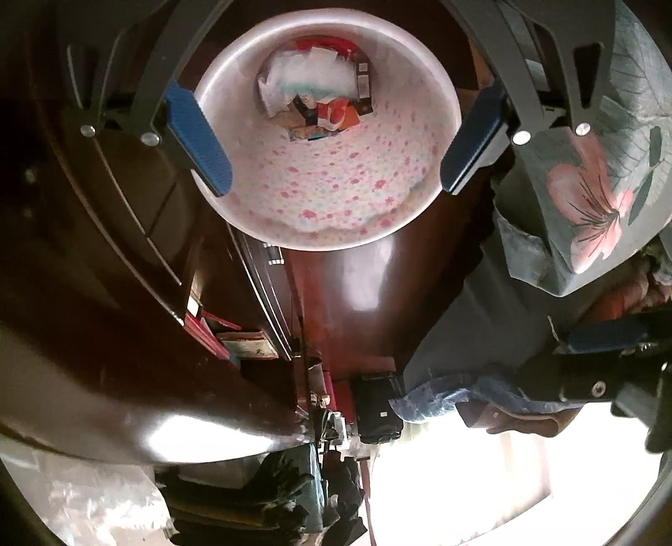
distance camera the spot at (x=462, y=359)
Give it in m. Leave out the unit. 0.929
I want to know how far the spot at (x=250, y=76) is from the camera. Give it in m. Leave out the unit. 0.254
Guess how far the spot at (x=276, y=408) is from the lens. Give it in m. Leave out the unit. 0.412
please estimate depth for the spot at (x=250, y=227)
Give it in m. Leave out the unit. 0.229
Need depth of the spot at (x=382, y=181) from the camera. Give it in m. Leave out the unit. 0.277
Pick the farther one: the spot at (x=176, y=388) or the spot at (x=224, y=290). spot at (x=224, y=290)
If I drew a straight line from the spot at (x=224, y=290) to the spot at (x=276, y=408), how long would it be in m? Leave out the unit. 0.236
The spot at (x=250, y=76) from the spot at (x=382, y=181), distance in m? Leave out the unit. 0.224
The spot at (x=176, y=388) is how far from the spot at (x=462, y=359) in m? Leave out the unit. 1.063
